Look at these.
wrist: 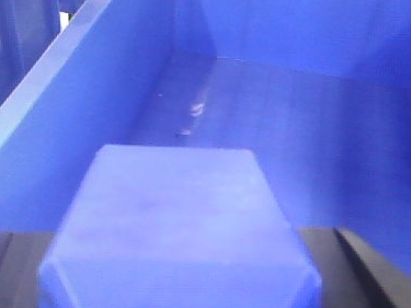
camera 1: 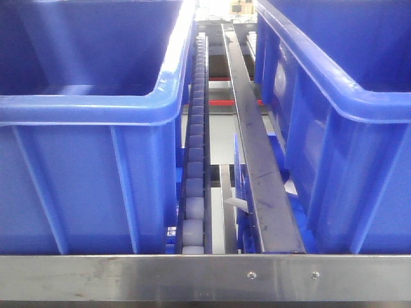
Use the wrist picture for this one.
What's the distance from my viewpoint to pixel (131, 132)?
That's 542 millimeters.
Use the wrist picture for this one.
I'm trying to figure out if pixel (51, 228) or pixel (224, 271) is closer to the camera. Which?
Pixel (224, 271) is the nearer one.
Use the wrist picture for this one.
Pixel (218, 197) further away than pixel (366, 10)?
No
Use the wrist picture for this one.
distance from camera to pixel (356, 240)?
104 millimeters.
